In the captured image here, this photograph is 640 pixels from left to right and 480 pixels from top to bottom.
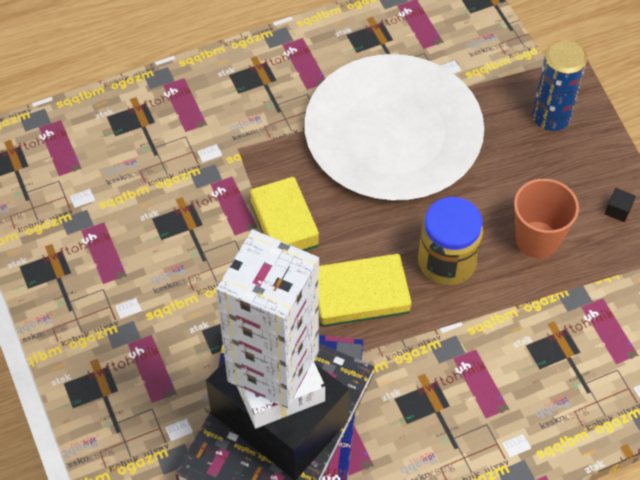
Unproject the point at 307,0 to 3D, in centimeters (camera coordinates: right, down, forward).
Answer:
(-2.8, -54.1, 309.6)

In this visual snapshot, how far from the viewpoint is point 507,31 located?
1.927 metres

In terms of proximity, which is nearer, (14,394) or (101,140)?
(101,140)

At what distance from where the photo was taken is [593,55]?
3016 millimetres

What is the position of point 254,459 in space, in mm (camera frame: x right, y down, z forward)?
(-74, 246, 1540)

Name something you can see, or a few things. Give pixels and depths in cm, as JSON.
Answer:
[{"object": "cup", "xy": [543, 213], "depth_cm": 174.4}, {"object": "can", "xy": [559, 85], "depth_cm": 174.8}]

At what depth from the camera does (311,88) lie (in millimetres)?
1875

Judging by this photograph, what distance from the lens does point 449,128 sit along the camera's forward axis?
183.2 centimetres

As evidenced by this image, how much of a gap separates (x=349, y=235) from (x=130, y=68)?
1.373m

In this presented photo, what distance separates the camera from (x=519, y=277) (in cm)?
172.0

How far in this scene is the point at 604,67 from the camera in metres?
2.999

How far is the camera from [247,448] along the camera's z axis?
5.075 feet

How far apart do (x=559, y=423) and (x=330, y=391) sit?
0.307m

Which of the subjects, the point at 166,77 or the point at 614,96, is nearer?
the point at 166,77

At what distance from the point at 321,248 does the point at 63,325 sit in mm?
335

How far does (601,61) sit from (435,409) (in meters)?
1.577

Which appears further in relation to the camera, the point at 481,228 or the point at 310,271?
the point at 481,228

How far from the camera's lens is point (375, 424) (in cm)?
161.7
